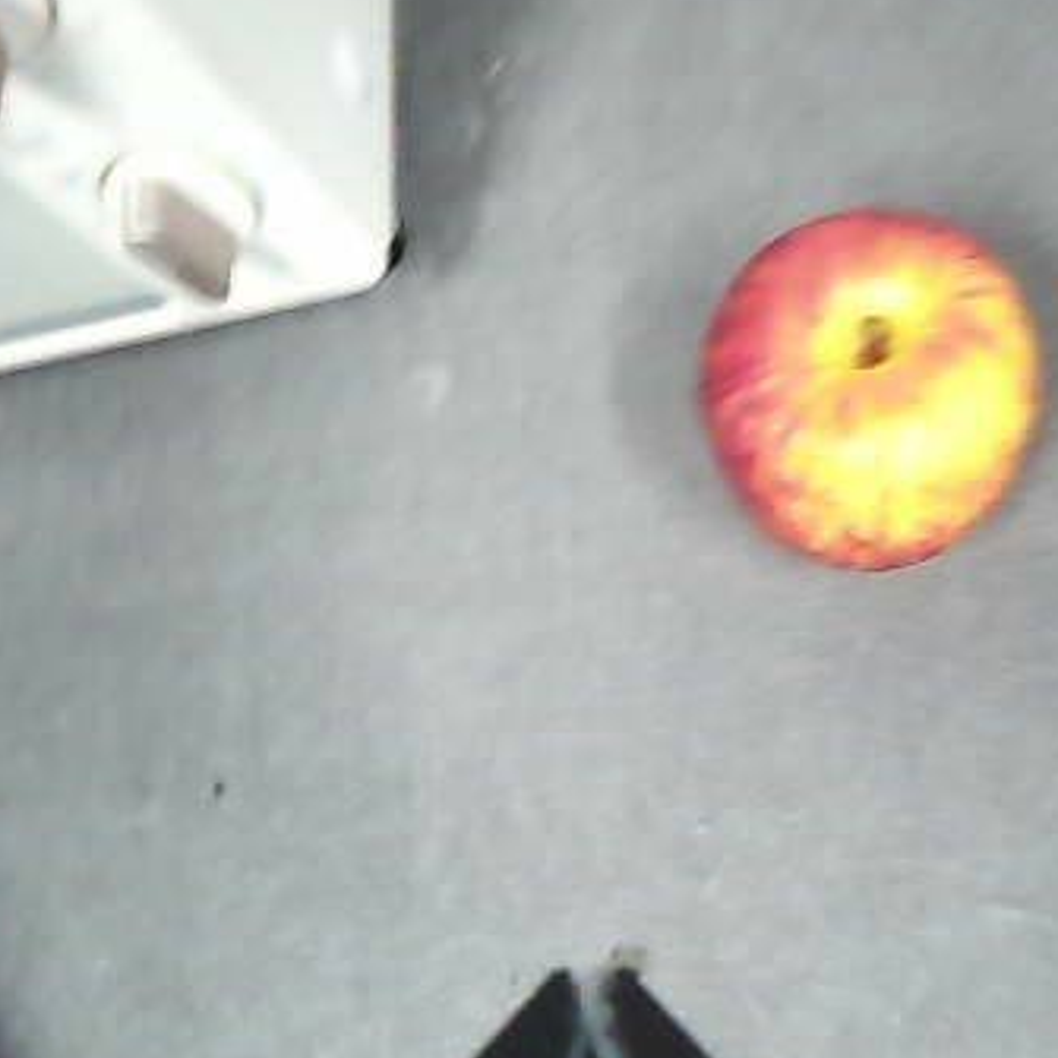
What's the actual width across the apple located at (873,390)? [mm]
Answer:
Close to 72 mm.
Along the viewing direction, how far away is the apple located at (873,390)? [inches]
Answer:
Looks like 12 in.
